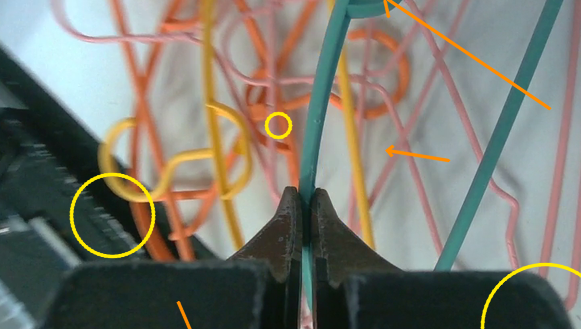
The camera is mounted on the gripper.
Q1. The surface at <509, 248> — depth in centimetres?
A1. approximately 21.5 cm

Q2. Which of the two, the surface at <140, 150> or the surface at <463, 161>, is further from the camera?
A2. the surface at <140, 150>

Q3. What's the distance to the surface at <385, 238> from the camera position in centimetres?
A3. approximately 23.7 cm

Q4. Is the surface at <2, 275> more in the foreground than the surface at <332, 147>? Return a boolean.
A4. false

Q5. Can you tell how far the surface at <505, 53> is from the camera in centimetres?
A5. approximately 21.0 cm

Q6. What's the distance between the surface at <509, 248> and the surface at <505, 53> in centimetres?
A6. approximately 12.6 cm

